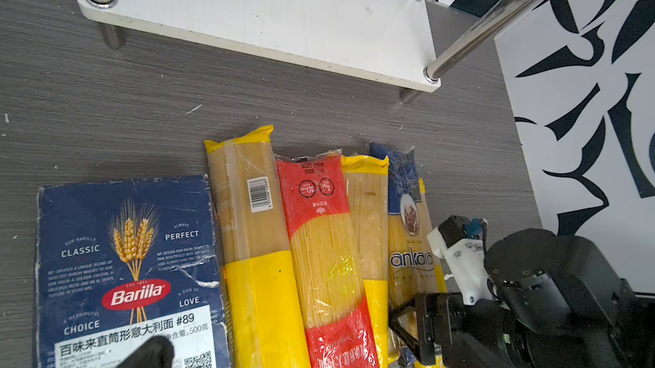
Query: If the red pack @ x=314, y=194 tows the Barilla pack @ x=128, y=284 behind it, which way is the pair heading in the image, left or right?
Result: right
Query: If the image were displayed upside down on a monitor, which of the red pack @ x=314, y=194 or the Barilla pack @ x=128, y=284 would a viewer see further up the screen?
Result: the Barilla pack
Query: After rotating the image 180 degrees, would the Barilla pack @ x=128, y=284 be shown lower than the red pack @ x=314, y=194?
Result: no
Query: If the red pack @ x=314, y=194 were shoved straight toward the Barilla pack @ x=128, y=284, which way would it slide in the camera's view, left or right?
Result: left
